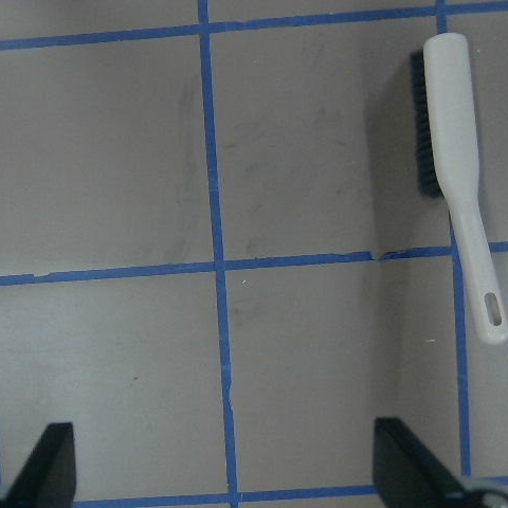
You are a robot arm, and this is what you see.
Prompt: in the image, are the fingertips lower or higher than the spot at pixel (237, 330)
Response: lower

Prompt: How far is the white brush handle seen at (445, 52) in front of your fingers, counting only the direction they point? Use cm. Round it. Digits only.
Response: 30

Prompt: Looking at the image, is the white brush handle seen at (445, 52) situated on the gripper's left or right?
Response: right

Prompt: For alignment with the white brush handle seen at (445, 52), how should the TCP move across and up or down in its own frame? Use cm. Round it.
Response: right: 22 / up: 22

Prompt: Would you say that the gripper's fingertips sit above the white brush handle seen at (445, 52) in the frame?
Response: no

